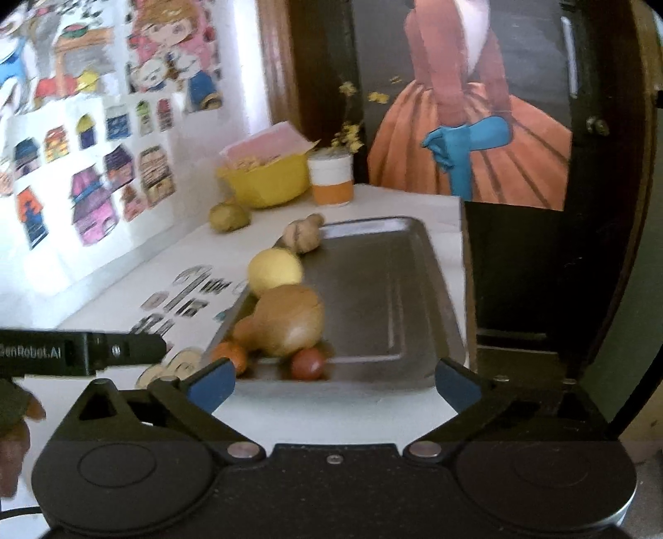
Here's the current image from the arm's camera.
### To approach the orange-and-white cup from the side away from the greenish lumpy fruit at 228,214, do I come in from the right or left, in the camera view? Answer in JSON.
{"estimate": "right"}

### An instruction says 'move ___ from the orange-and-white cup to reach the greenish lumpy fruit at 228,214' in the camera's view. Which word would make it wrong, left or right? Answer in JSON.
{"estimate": "right"}

